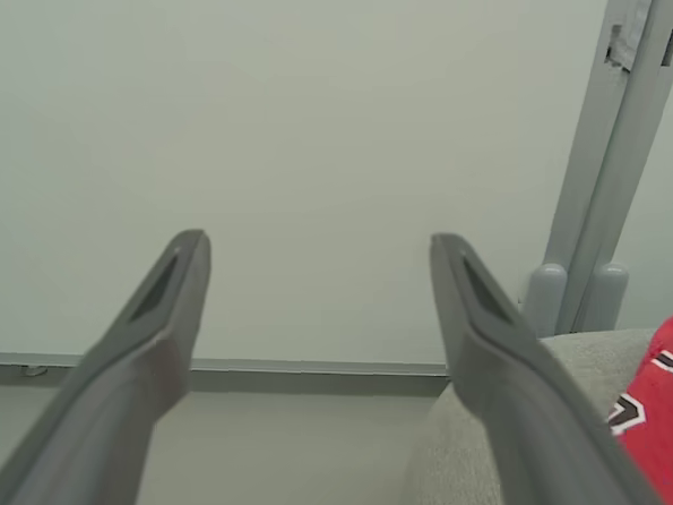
<question>Along the viewing direction, how far away is pixel (31, 40)? Tell me briefly.</question>
<answer>Maybe 49.5 cm.</answer>
<question>Find the depth of pixel (39, 48). Answer in a sentence.</question>
<answer>It's roughly 49.9 cm from the lens.</answer>
<question>Please compute the straight-line distance between pixel (619, 256) and pixel (594, 484). Tell me briefly.</question>
<answer>Close to 64.8 cm.</answer>
<question>I need the actual distance from pixel (115, 420) to pixel (39, 48), not the on-screen one. Tell me briefly.</question>
<answer>Best guess: 54.4 cm.</answer>
<question>What is the direct line distance between pixel (502, 54) and pixel (31, 40)? Tell me briefly.</question>
<answer>Estimated: 45.3 cm.</answer>
<question>i need the depth for pixel (619, 256)
Tell me briefly.</question>
<answer>Estimated at 64.5 cm.</answer>
<question>Camera-wise, pixel (502, 54) or pixel (115, 420), which is closer? Answer in a sentence.</question>
<answer>Pixel (115, 420) is closer to the camera.</answer>
